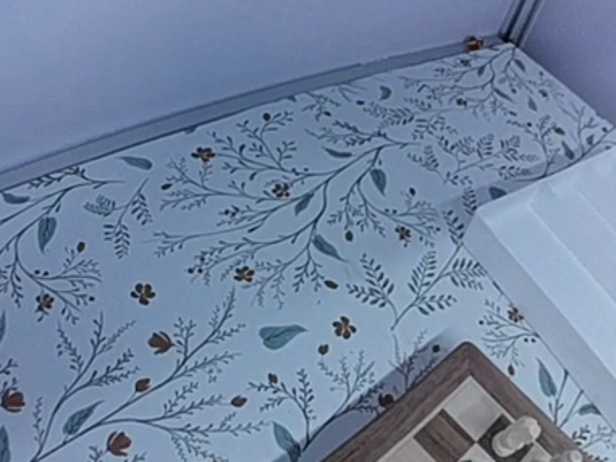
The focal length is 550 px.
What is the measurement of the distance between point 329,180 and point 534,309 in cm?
20.2

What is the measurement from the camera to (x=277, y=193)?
453 millimetres

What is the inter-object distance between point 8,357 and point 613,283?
1.611 ft

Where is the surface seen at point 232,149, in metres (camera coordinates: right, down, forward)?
(-0.067, -0.071, 0.476)

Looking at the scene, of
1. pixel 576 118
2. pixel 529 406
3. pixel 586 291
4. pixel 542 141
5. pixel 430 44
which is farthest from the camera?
pixel 430 44

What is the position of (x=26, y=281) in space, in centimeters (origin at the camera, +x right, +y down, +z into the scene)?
(-20.0, 3.7, 35.8)

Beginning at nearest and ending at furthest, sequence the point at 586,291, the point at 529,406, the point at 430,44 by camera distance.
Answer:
the point at 529,406
the point at 586,291
the point at 430,44

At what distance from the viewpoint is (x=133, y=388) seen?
32.8 cm

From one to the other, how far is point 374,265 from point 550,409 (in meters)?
0.175

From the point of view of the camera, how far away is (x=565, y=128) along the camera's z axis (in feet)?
1.981

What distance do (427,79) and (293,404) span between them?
0.412m

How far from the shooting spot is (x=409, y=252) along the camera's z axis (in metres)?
0.438

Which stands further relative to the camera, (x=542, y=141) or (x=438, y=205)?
(x=542, y=141)

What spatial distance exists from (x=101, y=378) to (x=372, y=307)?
196mm

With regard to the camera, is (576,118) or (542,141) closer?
(542,141)

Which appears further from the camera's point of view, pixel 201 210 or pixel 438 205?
pixel 438 205

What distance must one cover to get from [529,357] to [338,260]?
166mm

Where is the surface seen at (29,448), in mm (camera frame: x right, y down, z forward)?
(-169, 132, 288)

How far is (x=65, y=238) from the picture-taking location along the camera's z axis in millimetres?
386

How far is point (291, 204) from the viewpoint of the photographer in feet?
1.470

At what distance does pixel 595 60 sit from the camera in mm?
678

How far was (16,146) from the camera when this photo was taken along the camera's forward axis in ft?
1.384

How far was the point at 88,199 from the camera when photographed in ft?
1.352
